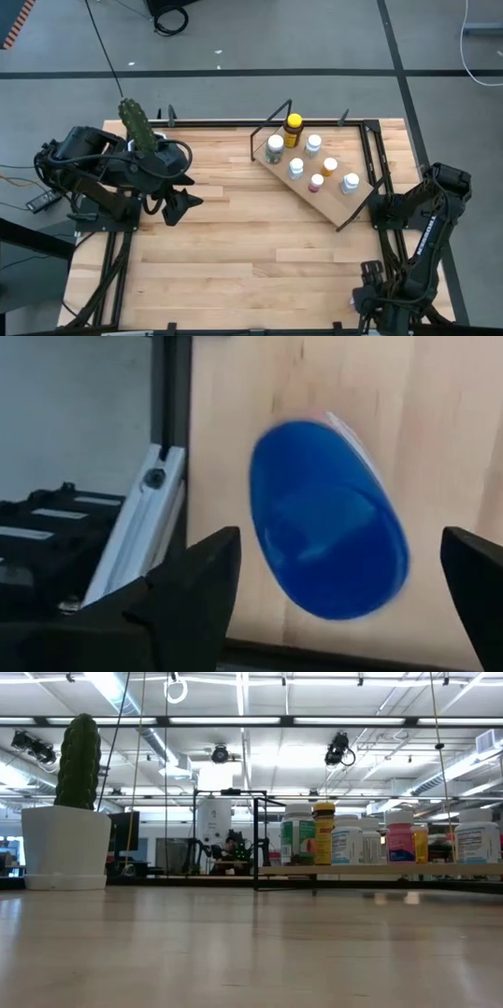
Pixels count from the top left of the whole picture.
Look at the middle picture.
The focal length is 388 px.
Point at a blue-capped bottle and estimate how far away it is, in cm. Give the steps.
Position in the image: (330, 538)
Edges: (275, 425), (368, 612)
Size in pixels = √((368 − 275)² + (612 − 425)²) = 209 px
Physical size ≈ 6.3 cm
Depth = focal length × physical size / size in pixels = 388 × 6.3 / 209 = 11.7 cm
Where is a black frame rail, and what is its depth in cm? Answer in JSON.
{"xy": [172, 413], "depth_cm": 19.4}
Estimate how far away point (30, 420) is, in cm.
88.2
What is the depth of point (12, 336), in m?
0.84
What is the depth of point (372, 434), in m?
0.19
